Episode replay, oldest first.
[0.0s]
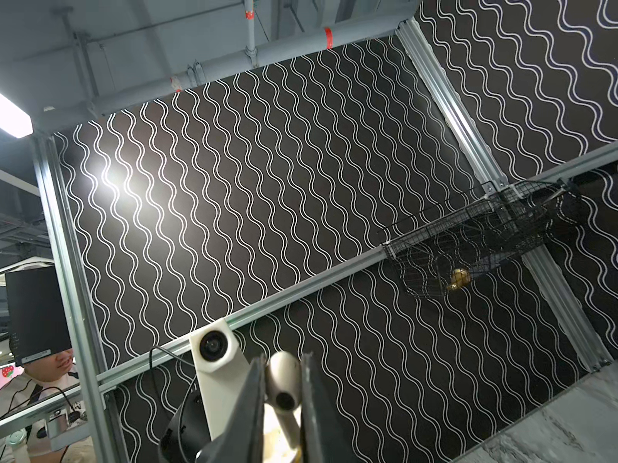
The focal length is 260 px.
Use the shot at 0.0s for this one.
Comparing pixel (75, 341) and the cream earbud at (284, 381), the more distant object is pixel (75, 341).
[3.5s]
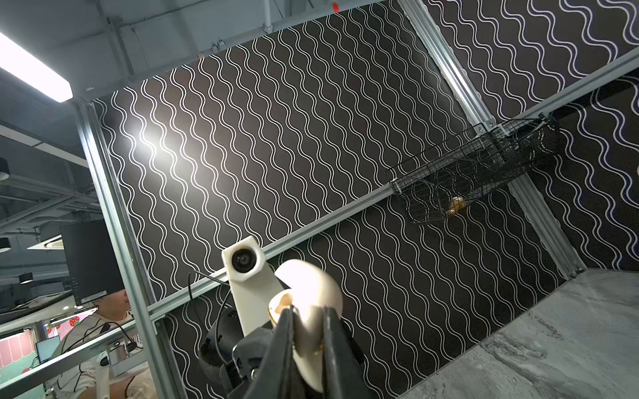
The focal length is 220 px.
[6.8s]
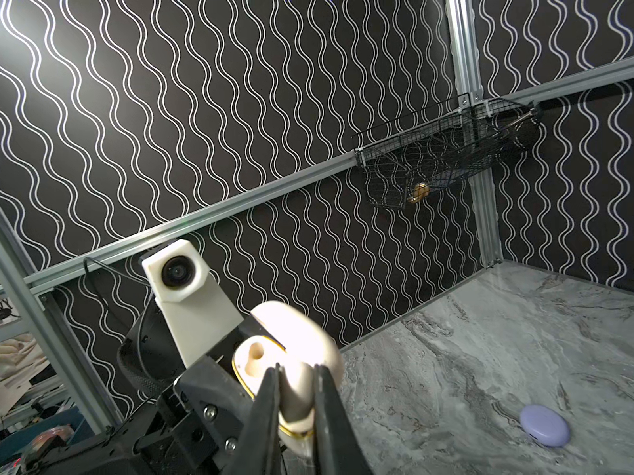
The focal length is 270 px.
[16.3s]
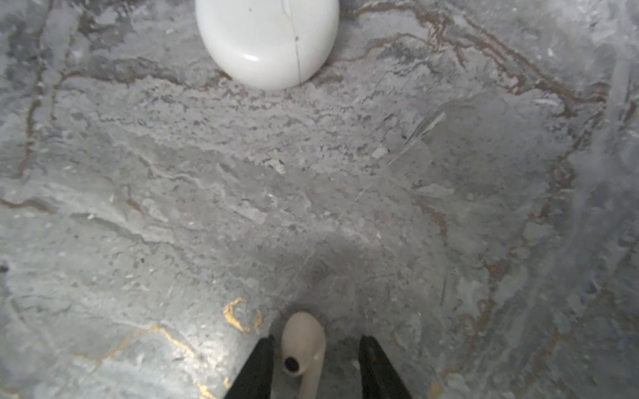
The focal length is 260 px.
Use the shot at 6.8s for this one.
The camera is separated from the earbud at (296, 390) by 80 millimeters.
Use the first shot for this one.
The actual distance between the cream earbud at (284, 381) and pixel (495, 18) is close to 844 millimeters.
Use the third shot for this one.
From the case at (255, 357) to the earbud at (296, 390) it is 54 millimeters.
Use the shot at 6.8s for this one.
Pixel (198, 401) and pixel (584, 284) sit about 791 millimeters from each other.
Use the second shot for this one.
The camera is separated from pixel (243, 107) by 629 millimeters.
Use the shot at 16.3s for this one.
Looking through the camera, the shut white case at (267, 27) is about 86 millimeters away.
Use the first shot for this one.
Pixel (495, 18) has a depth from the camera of 619 millimeters.
